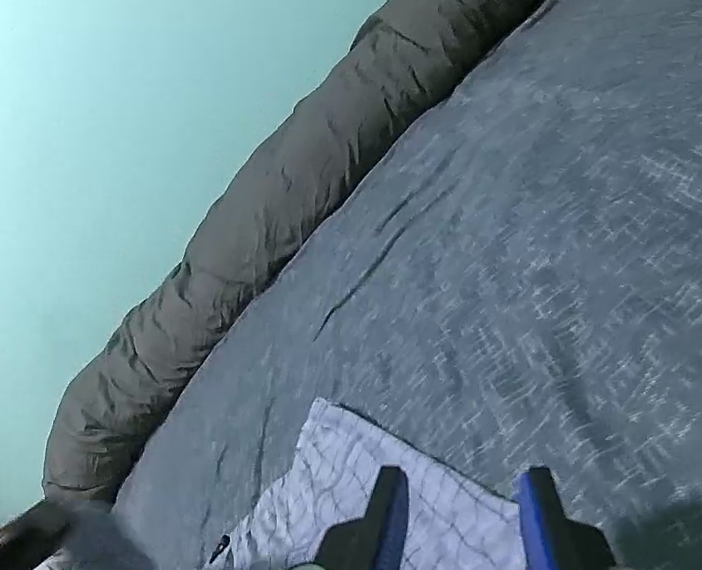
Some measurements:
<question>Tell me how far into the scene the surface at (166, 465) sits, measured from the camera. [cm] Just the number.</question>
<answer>77.2</answer>
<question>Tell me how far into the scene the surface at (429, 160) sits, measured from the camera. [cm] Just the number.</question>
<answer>62.3</answer>
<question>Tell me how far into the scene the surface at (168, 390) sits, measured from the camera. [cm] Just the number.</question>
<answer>97.9</answer>
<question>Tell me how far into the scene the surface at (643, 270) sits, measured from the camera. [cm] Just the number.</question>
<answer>20.7</answer>
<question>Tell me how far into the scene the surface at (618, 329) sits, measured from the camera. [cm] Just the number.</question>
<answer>19.9</answer>
